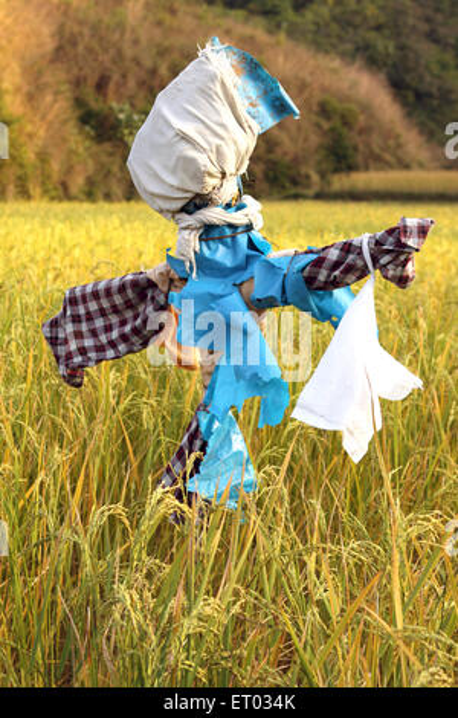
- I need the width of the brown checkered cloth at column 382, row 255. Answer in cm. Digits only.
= 12.5
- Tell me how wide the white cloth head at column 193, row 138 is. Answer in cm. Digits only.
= 24.4
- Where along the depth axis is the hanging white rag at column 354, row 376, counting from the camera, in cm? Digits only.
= 243.4
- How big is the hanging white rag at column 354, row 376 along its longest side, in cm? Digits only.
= 43.7
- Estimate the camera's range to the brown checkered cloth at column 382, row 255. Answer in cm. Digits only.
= 244.6
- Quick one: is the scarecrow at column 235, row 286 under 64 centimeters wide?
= no
